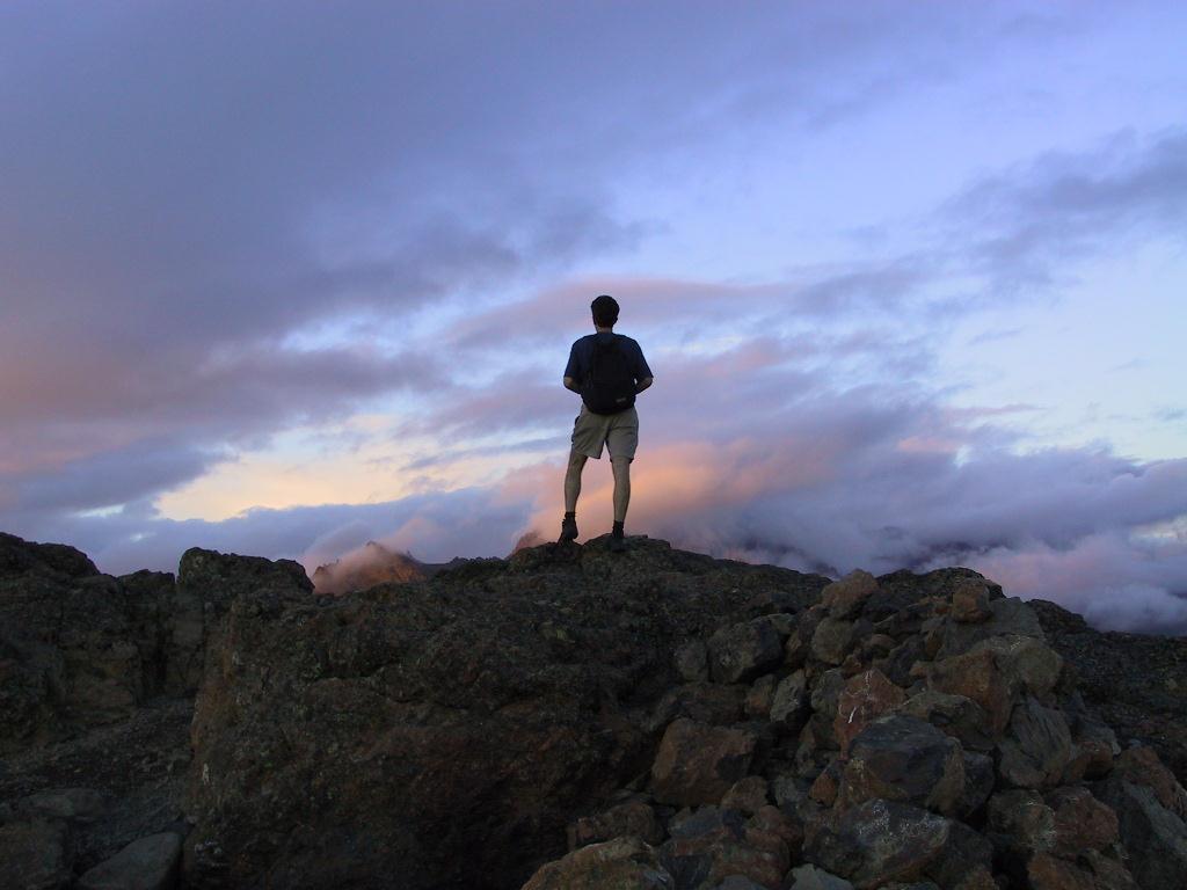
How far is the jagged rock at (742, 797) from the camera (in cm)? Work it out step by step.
Edges: (720, 801), (769, 801)
Real size ≈ 36.2 cm
Size in the image = 769 - 720 = 49 px
Focal length ≈ 1010 px
Distance = focal length · real size / size in the image = 1010 · 36.2 / 49 = 746.2 cm
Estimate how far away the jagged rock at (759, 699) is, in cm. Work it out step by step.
Edges: (766, 674), (754, 719)
Real size ≈ 39.7 cm
Size in the image = √((766 - 754)² + (719 - 674)²) = 47 px
Distance = focal length · real size / size in the image = 1010 · 39.7 / 47 = 853.1 cm
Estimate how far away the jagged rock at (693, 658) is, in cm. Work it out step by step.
Edges: (693, 640), (693, 681)
Real size ≈ 38.3 cm
Size in the image = 681 - 640 = 41 px
Distance = focal length · real size / size in the image = 1010 · 38.3 / 41 = 943.5 cm
